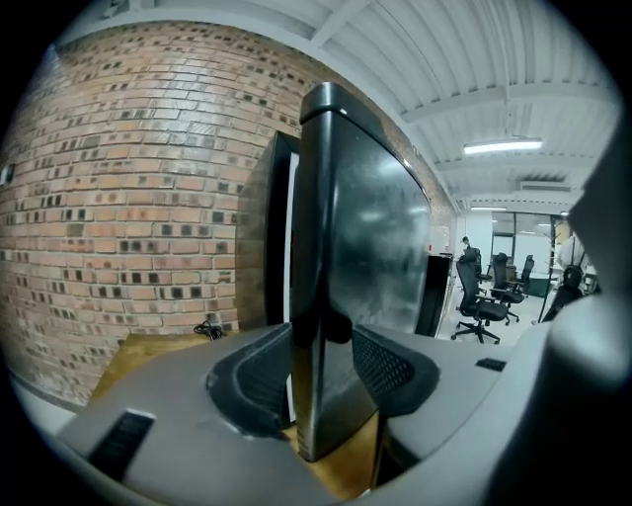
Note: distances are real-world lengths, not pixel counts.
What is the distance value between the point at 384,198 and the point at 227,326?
76.6 cm

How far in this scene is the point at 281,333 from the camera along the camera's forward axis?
0.09 meters

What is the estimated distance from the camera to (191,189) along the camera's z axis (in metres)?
0.45

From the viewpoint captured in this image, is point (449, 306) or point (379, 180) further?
point (449, 306)

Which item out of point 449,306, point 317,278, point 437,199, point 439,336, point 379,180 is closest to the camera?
point 317,278

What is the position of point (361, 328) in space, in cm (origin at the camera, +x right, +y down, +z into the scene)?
(2.8, 5.3, 9.0)

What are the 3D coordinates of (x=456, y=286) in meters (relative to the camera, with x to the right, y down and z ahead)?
(2.317, 0.644, 1.965)

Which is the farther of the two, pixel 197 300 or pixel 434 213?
pixel 434 213

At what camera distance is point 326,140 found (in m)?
0.08

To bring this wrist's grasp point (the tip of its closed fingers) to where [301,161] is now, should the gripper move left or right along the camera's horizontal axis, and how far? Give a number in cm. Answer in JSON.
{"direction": "left", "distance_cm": 2.0}

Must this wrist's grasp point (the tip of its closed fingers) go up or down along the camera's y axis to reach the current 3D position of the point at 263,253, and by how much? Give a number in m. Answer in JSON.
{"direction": "up", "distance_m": 0.048}

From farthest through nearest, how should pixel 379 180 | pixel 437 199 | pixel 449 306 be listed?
pixel 437 199, pixel 449 306, pixel 379 180

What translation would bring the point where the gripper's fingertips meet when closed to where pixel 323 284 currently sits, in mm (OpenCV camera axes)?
(-6, -32, -22)

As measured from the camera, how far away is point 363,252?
107mm

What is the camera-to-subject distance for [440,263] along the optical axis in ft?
2.47

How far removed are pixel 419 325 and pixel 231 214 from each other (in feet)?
4.10

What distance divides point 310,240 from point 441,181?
4.10m

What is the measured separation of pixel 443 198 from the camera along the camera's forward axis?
9.092 ft

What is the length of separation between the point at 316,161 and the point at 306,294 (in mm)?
83

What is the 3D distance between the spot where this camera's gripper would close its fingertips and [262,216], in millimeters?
120

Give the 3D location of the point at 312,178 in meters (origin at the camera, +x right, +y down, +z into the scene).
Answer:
(-0.005, -0.043, 0.088)

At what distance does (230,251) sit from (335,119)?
625 mm

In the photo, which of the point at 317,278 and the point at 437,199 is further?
the point at 437,199

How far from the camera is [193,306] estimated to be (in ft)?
1.59

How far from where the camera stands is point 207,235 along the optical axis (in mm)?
509

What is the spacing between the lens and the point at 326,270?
0.288 ft

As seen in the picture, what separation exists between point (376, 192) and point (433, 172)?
320.8cm
